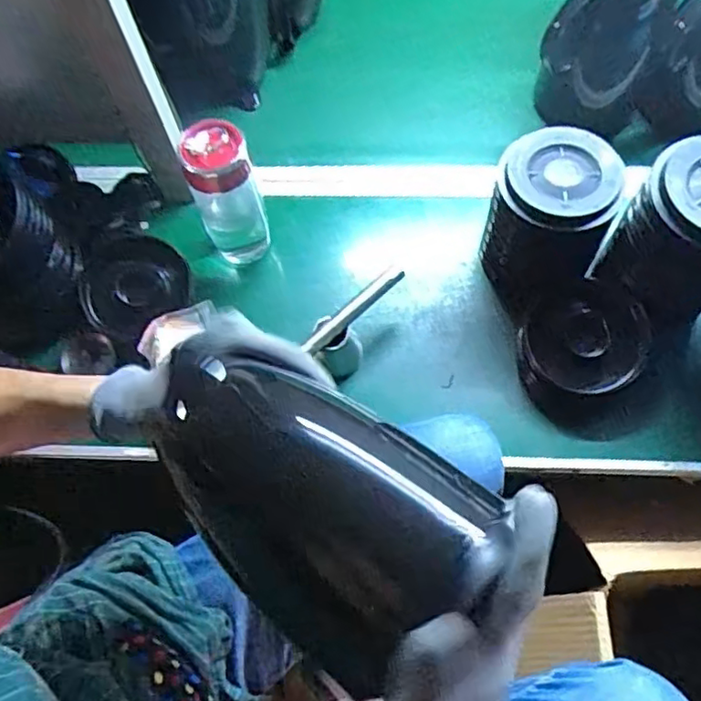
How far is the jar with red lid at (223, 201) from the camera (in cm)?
67.2
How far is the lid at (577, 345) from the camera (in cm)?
66.7
